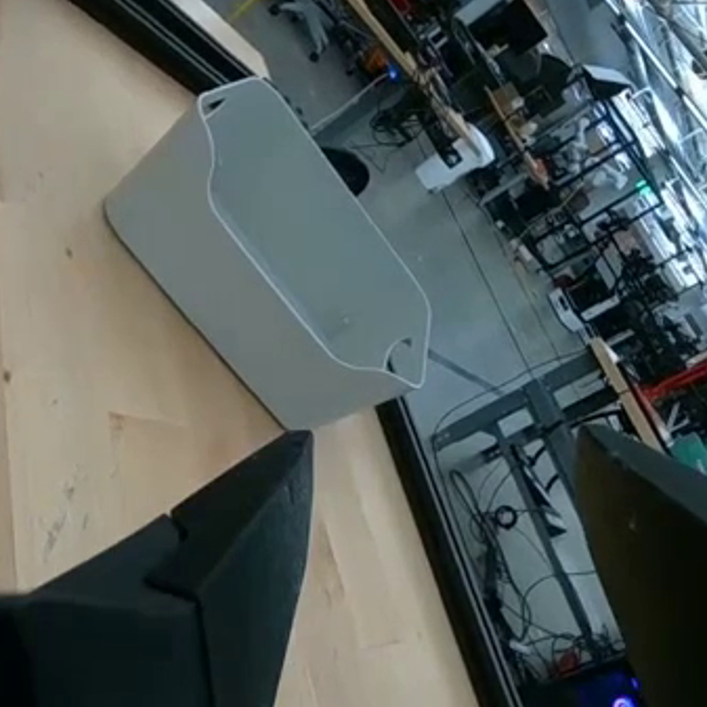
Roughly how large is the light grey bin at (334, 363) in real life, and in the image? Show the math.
Actual size ≈ 18.0 cm
Opposite edges: (172, 128), (377, 402)
Size in pixels = sqrt((377 - 172)^2 + (402 - 128)^2) = 342 px
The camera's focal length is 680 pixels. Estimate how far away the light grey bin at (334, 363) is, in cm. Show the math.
Depth = focal length * actual size / size in pixels = 680 * 18.0 / 342 = 35.8 cm
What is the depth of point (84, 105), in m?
0.397
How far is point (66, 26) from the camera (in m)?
0.426
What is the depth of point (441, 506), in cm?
48.5
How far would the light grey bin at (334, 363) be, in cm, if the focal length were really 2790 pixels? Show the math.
Depth = focal length * actual size / size in pixels = 2790 * 18.0 / 342 = 146.8 cm
